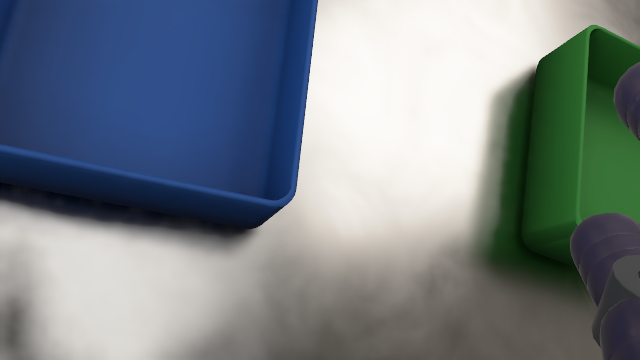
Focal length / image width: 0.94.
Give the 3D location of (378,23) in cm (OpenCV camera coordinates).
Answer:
(3.3, -8.9, 34.3)

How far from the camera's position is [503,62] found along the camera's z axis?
0.370 metres

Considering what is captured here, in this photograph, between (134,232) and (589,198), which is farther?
(589,198)

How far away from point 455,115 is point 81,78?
19.9 cm

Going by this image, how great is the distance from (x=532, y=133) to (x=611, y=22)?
0.431 ft

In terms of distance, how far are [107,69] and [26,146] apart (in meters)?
0.050

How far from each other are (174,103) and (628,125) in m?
0.199

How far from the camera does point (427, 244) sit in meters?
0.312

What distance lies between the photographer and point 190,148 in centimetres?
27.7

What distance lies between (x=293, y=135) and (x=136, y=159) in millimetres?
72

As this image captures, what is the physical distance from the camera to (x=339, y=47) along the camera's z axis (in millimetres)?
328

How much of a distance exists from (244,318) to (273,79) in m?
0.118

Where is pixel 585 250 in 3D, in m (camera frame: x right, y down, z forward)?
(0.071, 0.019, 0.160)

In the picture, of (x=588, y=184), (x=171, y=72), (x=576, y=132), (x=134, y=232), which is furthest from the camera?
(x=588, y=184)

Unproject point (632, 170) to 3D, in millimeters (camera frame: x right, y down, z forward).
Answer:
(197, -6, 380)

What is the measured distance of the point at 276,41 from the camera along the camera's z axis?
310 millimetres

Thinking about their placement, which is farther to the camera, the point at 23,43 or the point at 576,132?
the point at 576,132

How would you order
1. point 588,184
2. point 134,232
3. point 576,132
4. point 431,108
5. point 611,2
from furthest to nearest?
point 611,2
point 588,184
point 431,108
point 576,132
point 134,232

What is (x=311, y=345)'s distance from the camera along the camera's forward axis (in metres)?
0.274

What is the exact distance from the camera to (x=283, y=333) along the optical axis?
0.271m

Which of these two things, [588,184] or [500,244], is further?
[588,184]

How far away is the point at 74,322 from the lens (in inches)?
9.49

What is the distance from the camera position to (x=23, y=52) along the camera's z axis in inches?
10.31
